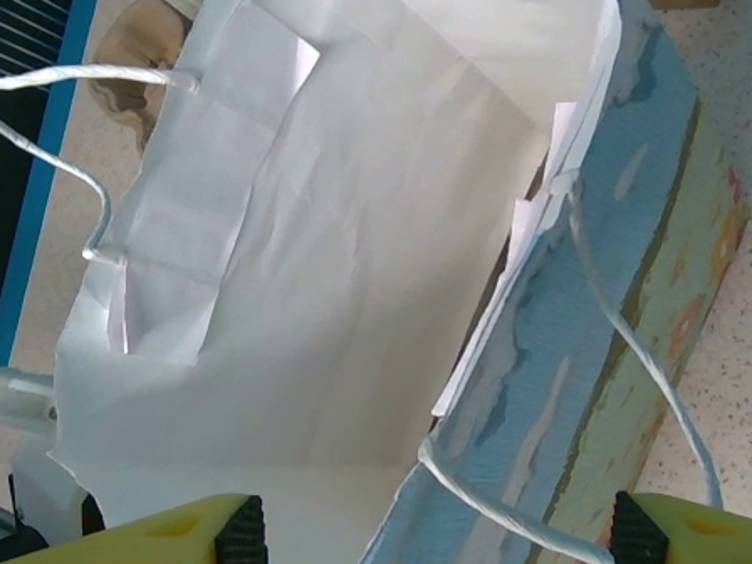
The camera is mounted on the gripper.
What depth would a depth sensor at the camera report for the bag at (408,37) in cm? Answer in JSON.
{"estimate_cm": 27.9}
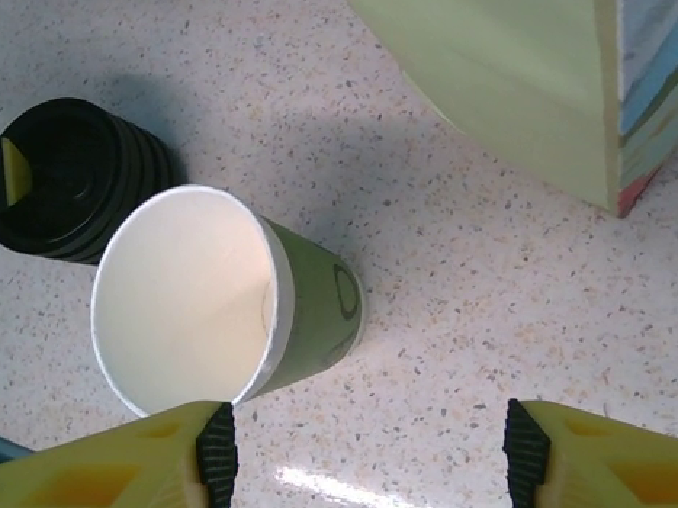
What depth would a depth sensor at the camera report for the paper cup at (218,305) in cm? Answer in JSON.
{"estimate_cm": 28.5}
